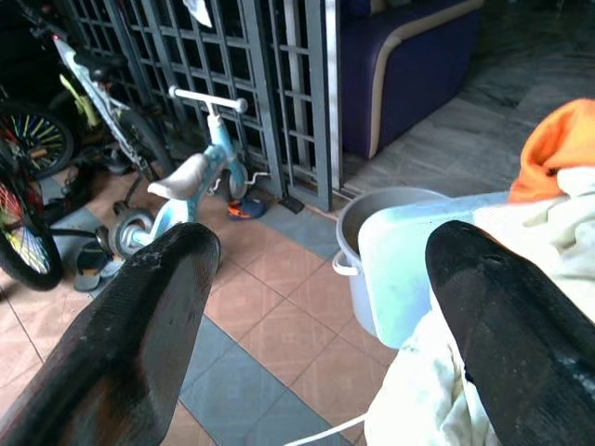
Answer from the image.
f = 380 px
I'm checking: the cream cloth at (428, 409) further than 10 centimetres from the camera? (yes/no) yes
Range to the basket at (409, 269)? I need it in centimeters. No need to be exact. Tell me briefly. About 38 centimetres.
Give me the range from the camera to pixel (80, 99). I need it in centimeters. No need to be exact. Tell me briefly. It's 152 centimetres away.
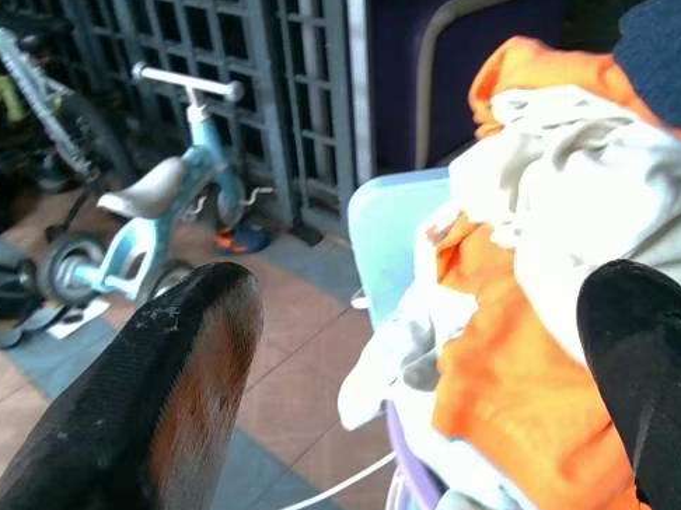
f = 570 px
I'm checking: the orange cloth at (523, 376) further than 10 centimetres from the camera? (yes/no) yes
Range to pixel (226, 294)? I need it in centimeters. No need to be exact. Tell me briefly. About 9 centimetres.
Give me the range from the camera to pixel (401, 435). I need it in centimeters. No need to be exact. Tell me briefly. It's 33 centimetres away.
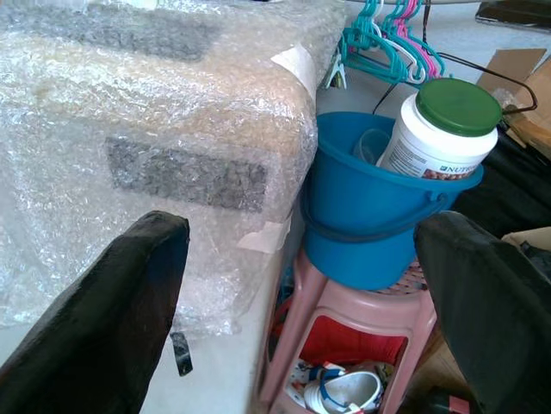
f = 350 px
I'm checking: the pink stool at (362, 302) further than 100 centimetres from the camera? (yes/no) no
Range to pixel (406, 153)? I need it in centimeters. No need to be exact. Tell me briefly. About 48 centimetres.
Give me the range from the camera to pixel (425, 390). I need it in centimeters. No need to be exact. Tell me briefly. It's 77 centimetres away.
